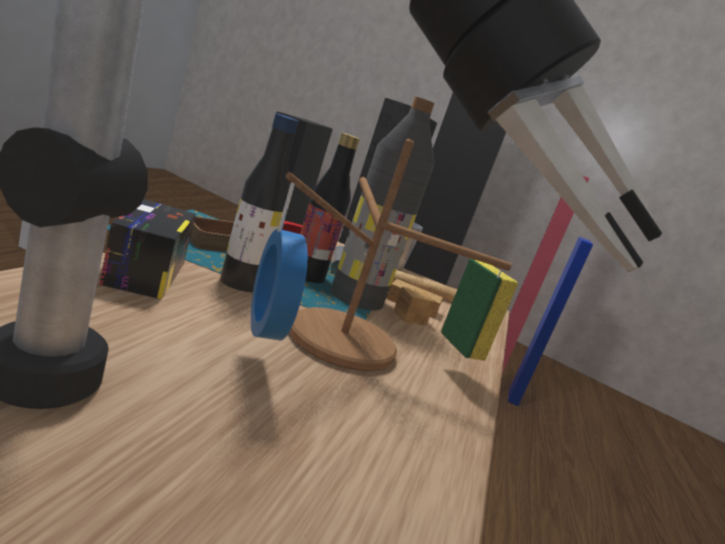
The 3D distance between the bottle located at x=259, y=208 and the box located at x=147, y=249 comes to 148 millimeters.
The range from the camera to the box located at x=147, y=249 is 562 millimeters.
In the depth comparison of the bottle located at x=259, y=208 and the spot at pixel x=341, y=437, the closer one is the spot at pixel x=341, y=437.
